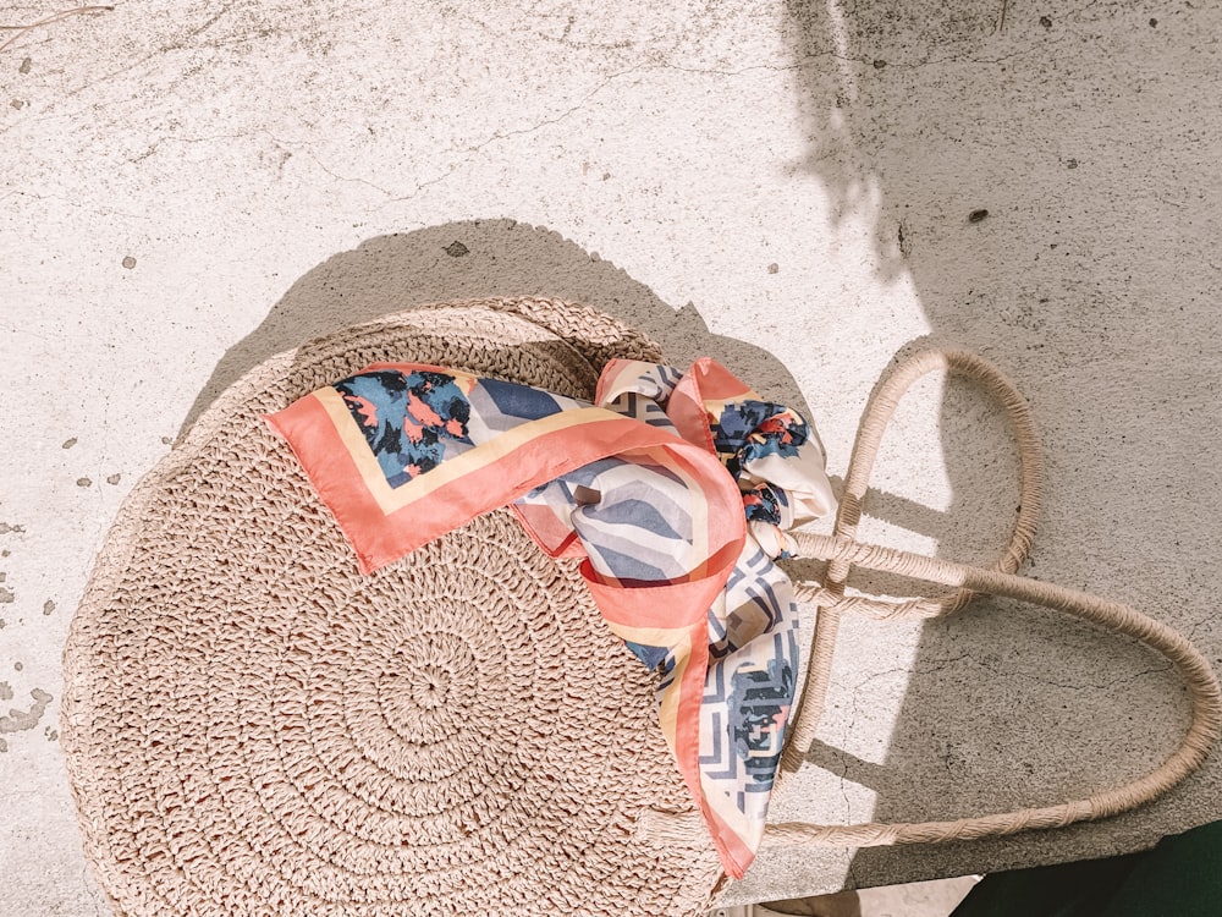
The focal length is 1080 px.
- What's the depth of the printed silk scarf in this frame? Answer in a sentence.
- The camera is 60.8 centimeters from the printed silk scarf.
